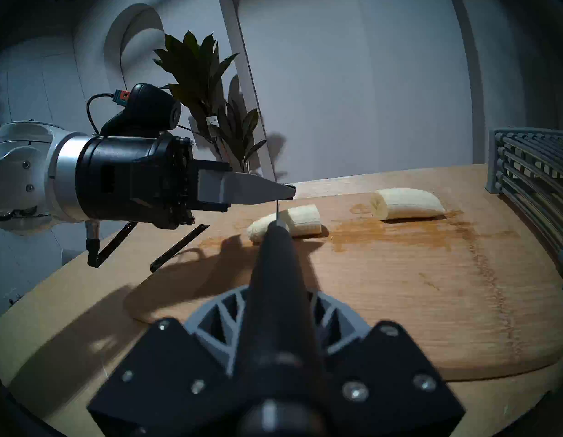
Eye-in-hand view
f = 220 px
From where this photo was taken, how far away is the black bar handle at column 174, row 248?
312 mm
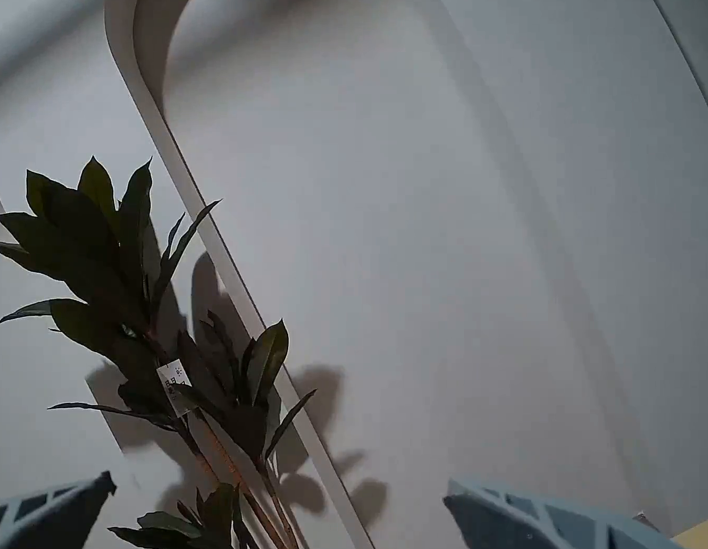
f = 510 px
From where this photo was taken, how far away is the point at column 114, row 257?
1067 mm
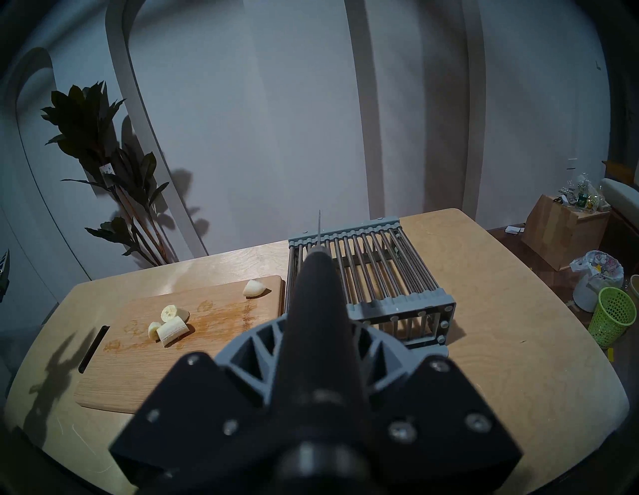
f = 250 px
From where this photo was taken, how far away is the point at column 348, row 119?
1328 mm
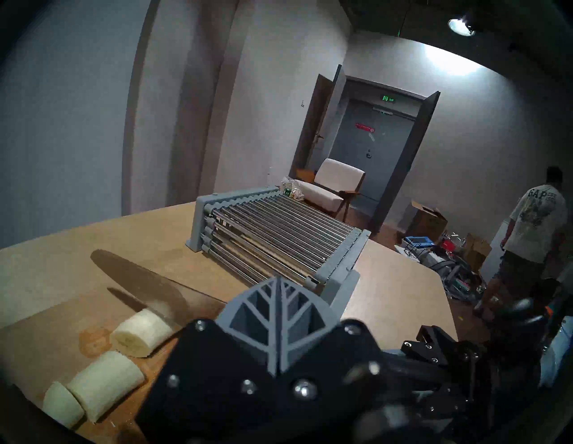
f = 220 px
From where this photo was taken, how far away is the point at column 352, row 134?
5566 mm
